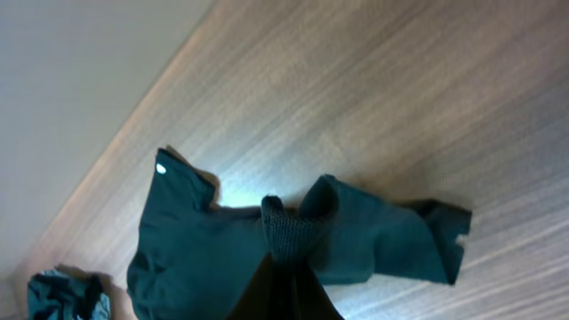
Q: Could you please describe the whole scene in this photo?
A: A dark teal garment lies crumpled and spread out on a wood-grain surface. A black gripper reaches in from the bottom edge, where the material is bunched up. A plain greyish area fills the upper left corner.
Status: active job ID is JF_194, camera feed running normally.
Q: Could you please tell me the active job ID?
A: JF_194
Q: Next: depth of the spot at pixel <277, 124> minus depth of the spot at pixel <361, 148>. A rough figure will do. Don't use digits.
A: six centimetres
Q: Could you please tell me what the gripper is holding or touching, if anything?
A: Dark teal fabric
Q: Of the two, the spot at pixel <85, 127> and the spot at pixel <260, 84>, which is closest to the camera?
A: the spot at pixel <260, 84>
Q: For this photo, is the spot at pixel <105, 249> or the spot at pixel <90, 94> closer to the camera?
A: the spot at pixel <90, 94>
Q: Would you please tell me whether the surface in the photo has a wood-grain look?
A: Yes, the surface has a wood-grain look.
